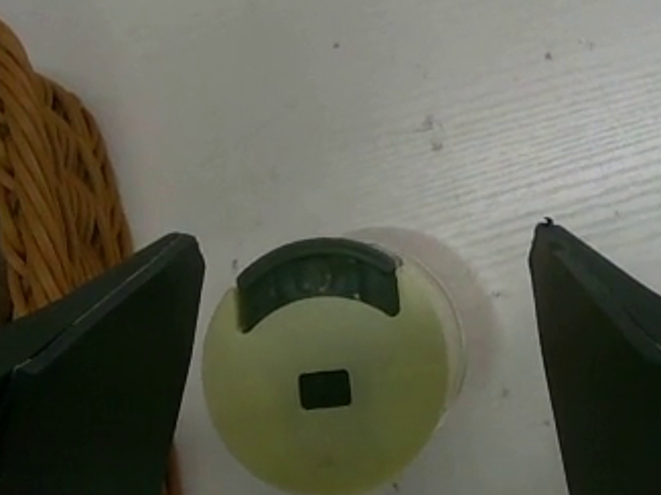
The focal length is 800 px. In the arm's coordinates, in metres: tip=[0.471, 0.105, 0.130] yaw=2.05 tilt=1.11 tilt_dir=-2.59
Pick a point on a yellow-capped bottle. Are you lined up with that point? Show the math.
Yellow-capped bottle: pixel (331, 388)
Going straight down, the gripper lands at: (363, 248)
Offset right in the image ≈ -0.006 m
Offset up in the image ≈ -0.025 m
Image right, in the arm's axes = (cos(yaw), sin(yaw)) = (cos(2.05), sin(2.05)) = (-0.461, 0.887)
Image up, in the arm's axes = (-sin(yaw), cos(yaw)) = (-0.887, -0.461)
Move = offset right · image right + offset up · image up = -0.006 · (-0.461, 0.887) + (-0.025) · (-0.887, -0.461) = (0.025, 0.006) m
Goal = tip + move = (0.471, 0.105) + (0.025, 0.006) = (0.496, 0.111) m
Distance to move = √(0.025² + 0.006²) = 0.026 m
Lined up (within 0.02 m)? 0.026 ≥ 0.02, so no
